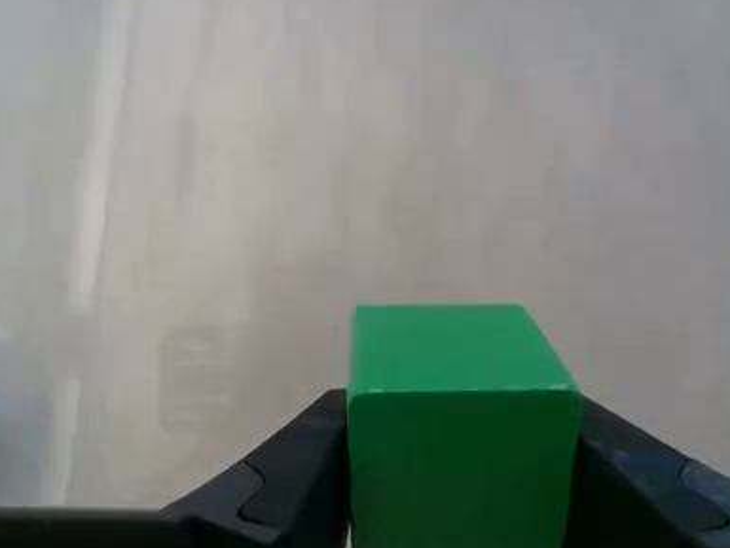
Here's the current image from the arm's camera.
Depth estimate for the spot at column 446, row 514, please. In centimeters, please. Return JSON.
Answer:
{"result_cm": 8.1}
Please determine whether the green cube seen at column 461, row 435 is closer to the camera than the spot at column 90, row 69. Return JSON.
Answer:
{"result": true}
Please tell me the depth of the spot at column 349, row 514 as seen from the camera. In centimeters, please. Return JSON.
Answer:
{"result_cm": 8.9}
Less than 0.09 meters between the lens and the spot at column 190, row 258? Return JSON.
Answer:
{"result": false}
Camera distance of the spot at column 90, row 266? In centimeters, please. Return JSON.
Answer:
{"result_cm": 17.9}
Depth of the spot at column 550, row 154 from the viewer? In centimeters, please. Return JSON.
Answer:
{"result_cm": 19.4}
